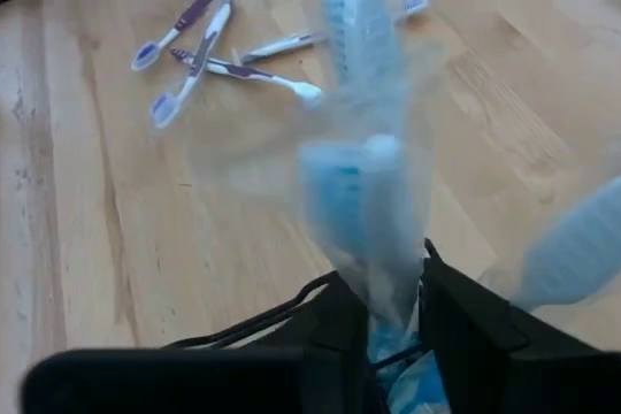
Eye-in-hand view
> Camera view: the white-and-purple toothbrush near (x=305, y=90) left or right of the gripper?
left
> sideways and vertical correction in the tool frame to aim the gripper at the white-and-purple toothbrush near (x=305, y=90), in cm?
5.8 cm left, 3.8 cm up
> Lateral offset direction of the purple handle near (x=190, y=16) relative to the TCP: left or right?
left
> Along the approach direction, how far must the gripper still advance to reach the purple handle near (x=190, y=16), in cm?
34.7 cm
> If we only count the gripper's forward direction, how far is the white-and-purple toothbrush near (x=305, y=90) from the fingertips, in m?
0.240 m
